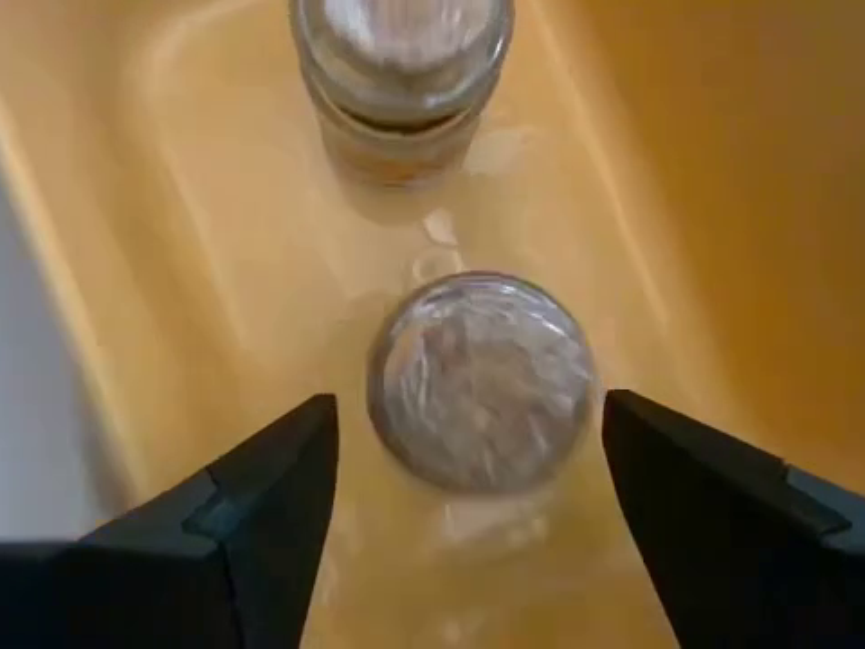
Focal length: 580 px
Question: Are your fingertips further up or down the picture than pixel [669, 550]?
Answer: Up.

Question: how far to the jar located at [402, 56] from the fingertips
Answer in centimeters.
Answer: Roughly 6.5 cm.

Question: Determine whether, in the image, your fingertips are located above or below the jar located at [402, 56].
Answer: Below.

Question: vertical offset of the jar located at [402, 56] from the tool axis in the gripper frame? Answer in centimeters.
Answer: 6.3 cm up.

